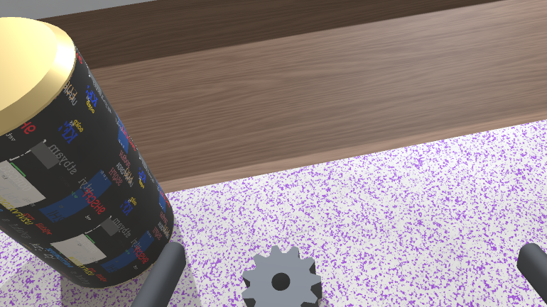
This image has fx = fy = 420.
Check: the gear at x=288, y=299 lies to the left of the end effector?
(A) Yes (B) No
A
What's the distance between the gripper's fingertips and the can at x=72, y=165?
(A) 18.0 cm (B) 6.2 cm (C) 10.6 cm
C
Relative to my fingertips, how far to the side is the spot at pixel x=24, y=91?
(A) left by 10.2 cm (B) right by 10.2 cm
A
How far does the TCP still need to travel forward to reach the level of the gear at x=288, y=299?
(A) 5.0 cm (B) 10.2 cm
A
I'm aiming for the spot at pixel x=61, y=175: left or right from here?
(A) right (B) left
B
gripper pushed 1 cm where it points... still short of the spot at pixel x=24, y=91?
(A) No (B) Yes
B
